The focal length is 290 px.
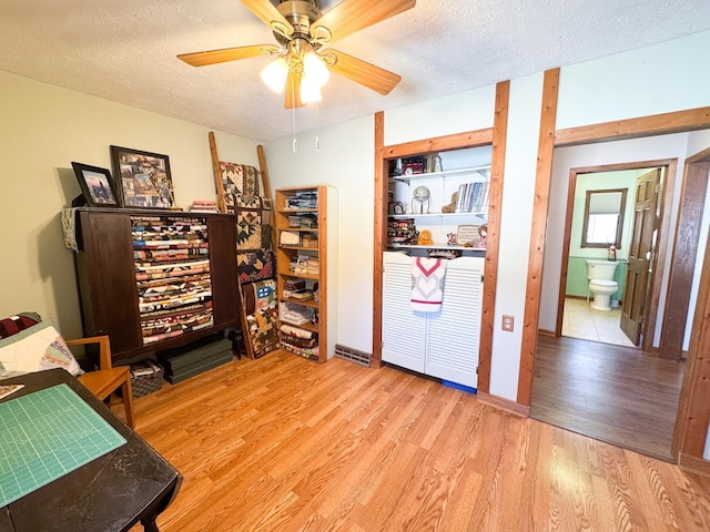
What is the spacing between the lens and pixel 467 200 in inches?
96.9

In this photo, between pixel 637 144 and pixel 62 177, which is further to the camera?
pixel 637 144

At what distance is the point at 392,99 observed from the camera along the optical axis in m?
2.33

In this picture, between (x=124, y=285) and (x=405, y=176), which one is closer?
(x=124, y=285)

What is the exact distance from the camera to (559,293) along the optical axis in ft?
11.7

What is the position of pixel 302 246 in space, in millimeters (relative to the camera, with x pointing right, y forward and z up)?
(-583, 3156, 215)

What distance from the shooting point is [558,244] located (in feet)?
11.7

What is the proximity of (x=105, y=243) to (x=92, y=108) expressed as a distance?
1177mm

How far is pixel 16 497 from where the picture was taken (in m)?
0.66

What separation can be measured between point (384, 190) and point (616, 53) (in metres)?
1.70

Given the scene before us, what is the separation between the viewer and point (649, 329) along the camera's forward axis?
312cm

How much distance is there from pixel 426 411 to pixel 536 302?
3.81 ft

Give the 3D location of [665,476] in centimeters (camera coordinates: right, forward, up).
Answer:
(177, 163, -120)

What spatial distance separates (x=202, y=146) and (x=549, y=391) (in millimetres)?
4051

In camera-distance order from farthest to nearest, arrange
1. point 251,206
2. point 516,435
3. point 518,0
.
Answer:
point 251,206, point 516,435, point 518,0

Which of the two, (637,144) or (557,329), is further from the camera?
(557,329)

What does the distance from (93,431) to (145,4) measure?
1.81 m

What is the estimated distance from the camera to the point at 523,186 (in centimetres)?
205

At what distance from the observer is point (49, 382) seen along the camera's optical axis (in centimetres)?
120

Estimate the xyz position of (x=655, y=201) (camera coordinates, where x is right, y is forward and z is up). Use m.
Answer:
(3.31, 3.14, 0.72)

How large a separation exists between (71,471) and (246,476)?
3.70 feet

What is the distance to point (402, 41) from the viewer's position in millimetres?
1591

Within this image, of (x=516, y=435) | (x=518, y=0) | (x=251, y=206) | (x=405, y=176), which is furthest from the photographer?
(x=251, y=206)
